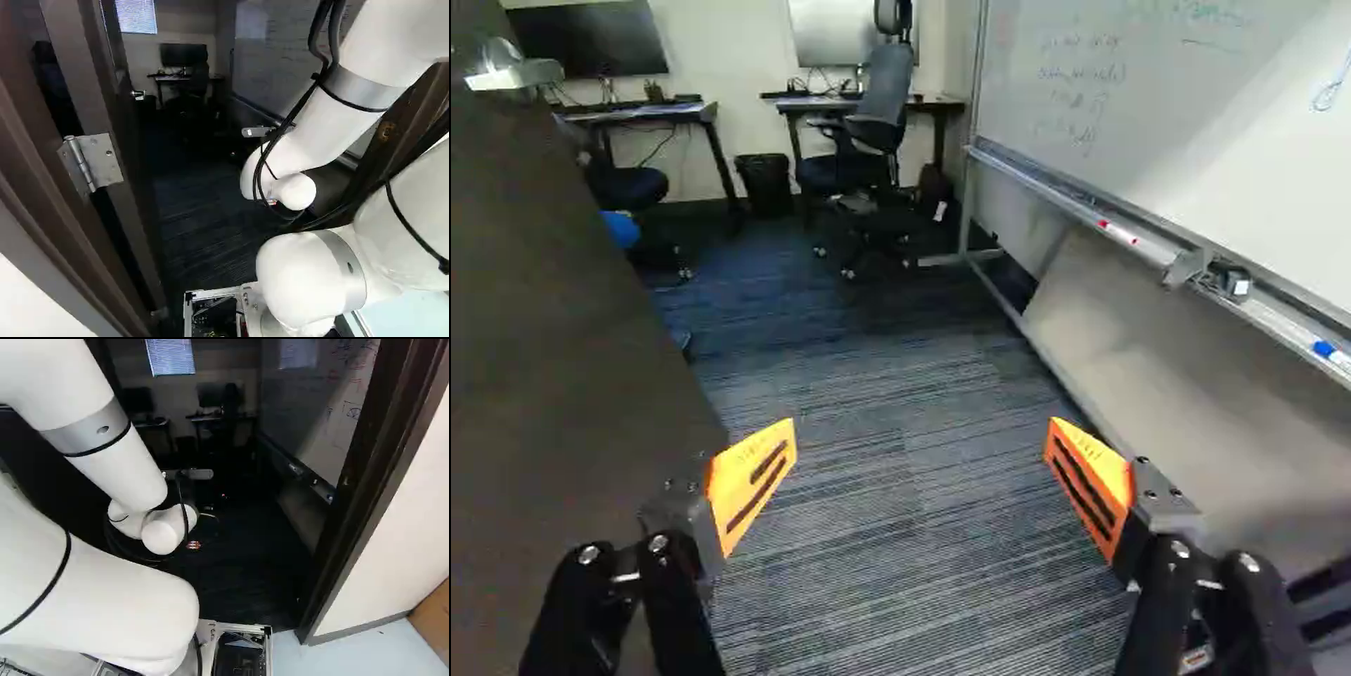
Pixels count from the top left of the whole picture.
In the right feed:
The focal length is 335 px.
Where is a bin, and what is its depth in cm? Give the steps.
Location: (764, 185)
Endpoints: (745, 188), (788, 185)
Size in the image = sqrt((788 - 745)^2 + (188 - 185)^2) = 43 px
Actual size: about 31.8 cm
Depth = focal length * actual size / size in the image = 335 * 31.8 / 43 = 247.7 cm
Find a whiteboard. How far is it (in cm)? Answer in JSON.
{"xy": [1183, 127], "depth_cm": 68.7}
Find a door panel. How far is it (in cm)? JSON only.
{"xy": [564, 324], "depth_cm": 50.7}
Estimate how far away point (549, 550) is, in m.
0.41
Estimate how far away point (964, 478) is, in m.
1.07
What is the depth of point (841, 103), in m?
2.13
